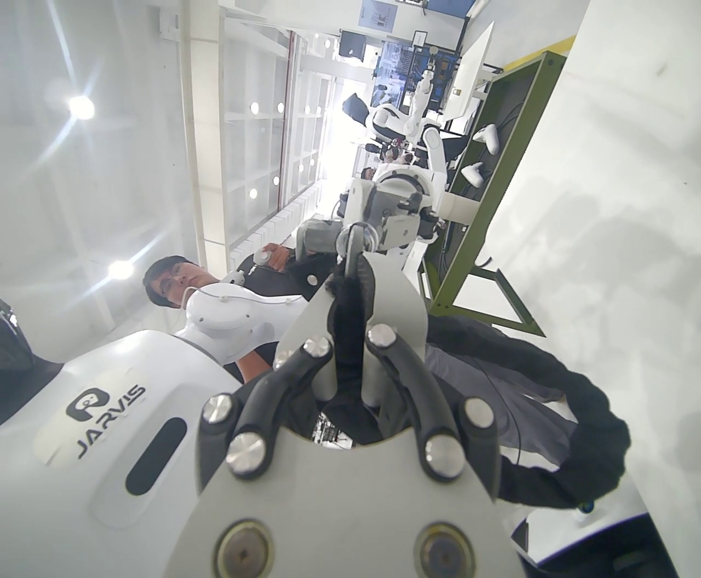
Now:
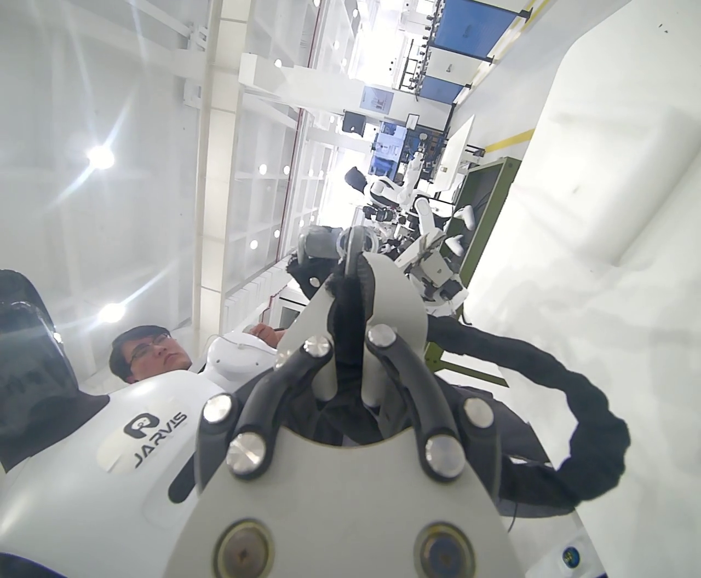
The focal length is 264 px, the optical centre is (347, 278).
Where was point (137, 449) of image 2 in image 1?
[81, 435]
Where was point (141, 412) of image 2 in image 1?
[88, 387]
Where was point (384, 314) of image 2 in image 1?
moved
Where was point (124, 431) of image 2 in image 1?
[66, 412]
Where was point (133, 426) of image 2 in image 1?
[78, 405]
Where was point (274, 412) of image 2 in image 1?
on the gripper
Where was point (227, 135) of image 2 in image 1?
[210, 69]
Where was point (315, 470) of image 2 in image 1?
on the gripper
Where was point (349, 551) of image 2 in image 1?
on the gripper
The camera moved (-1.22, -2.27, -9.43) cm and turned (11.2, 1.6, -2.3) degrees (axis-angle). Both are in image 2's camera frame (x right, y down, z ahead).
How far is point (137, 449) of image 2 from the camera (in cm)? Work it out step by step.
Same point in image 1: (81, 435)
Lens distortion: too large to triangulate
Estimated depth ≈ 26.0 cm
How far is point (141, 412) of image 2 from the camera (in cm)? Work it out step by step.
Same point in image 1: (88, 387)
Lens distortion: too large to triangulate
Estimated depth ≈ 29.8 cm
